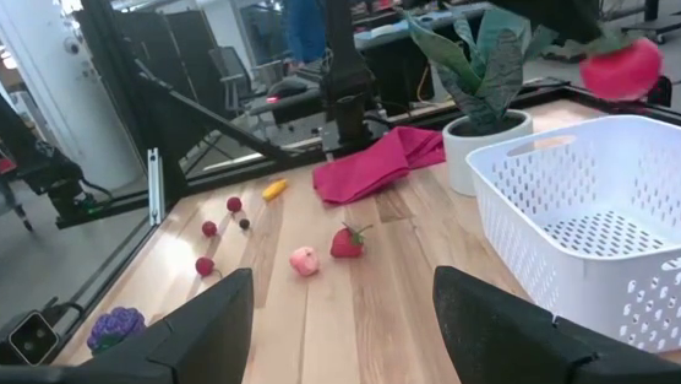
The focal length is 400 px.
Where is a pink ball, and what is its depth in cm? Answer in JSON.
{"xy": [619, 74], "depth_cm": 24.1}
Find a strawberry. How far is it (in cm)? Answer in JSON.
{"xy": [347, 241], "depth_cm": 42.7}
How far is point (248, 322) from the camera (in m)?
0.097
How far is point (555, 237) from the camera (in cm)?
36.1
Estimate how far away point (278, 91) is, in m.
1.139
